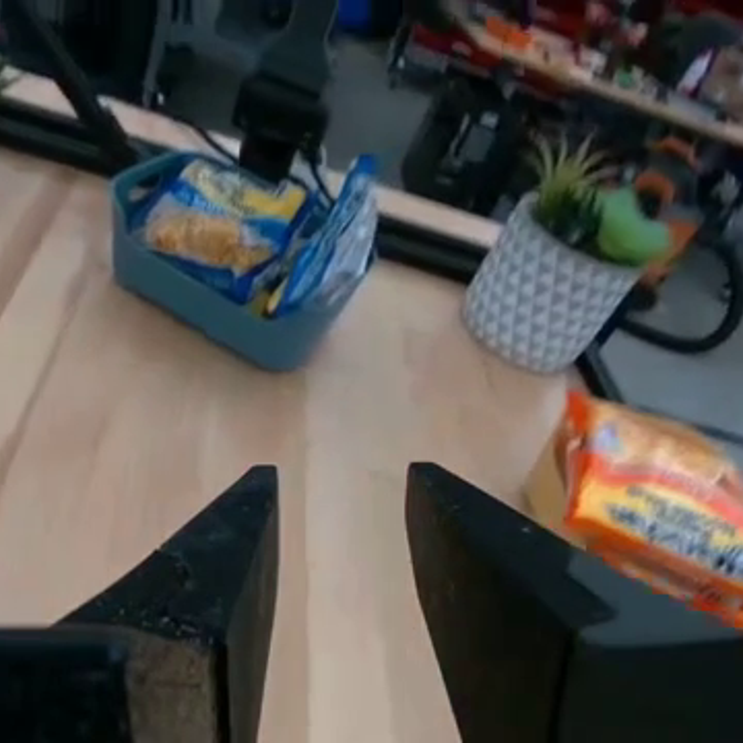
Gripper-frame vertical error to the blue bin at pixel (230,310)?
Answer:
It's 0.073 m down in the gripper's frame.
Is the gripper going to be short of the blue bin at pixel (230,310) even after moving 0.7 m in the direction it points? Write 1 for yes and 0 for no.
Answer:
0
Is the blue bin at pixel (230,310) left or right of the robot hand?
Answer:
Left, that's it.
